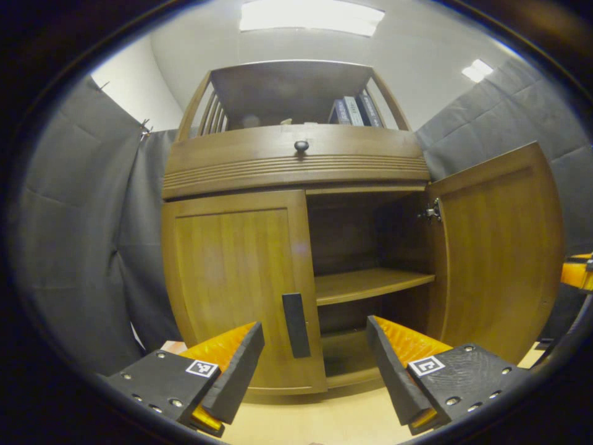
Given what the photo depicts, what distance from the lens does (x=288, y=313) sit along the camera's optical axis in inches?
11.55

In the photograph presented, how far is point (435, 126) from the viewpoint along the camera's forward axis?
36.38 inches

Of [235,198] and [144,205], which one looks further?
[144,205]

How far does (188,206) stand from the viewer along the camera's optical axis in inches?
13.37

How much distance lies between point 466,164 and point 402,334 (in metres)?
1.182

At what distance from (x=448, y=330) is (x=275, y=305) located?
38.0 centimetres

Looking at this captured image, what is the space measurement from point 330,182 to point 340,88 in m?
0.638

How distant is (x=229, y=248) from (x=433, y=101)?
2.067m

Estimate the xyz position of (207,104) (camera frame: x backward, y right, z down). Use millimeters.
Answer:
(-564, -343, -498)

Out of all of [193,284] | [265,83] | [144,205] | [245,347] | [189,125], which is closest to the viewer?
[245,347]

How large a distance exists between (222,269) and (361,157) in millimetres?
368

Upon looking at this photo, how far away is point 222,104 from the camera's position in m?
0.706

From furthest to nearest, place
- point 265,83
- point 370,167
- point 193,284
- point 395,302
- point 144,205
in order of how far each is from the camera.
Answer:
point 144,205 → point 265,83 → point 395,302 → point 370,167 → point 193,284

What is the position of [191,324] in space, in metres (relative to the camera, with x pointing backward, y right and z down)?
(-0.308, -0.217, 0.228)

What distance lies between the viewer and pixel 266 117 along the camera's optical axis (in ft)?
2.783

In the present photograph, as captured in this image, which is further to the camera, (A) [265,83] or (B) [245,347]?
(A) [265,83]

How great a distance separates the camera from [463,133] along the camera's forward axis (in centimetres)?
71.9

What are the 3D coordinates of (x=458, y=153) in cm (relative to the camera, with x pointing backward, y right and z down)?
(-79.6, 92.4, -46.6)

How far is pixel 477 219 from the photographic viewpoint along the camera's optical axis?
0.778 feet

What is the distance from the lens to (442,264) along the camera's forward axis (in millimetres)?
330

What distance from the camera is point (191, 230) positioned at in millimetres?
335

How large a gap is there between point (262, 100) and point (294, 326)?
939 mm
